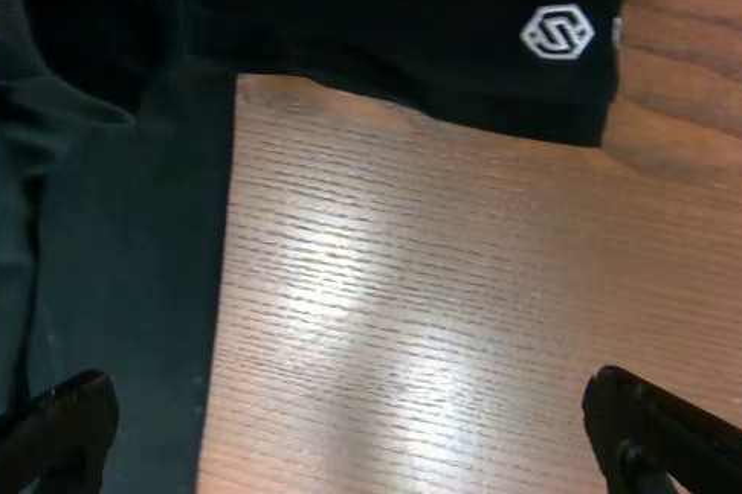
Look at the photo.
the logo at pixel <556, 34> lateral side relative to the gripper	right
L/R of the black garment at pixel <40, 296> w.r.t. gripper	left
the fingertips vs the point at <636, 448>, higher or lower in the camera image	higher
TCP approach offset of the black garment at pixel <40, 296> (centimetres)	8.7
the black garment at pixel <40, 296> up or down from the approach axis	down
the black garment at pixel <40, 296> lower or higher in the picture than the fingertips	higher
